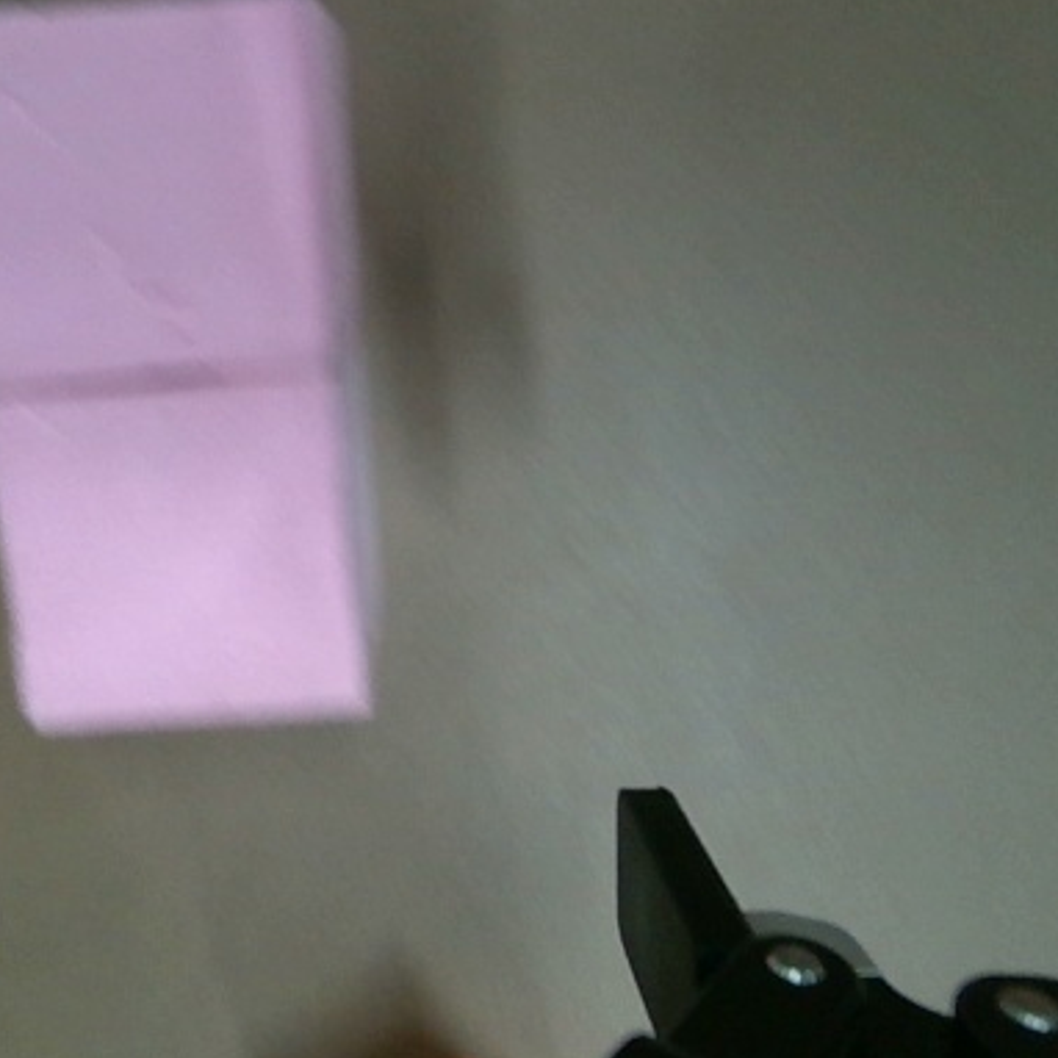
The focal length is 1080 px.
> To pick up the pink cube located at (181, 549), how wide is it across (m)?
0.06
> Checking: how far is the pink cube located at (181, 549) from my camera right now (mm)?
180
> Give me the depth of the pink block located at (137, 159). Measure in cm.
17
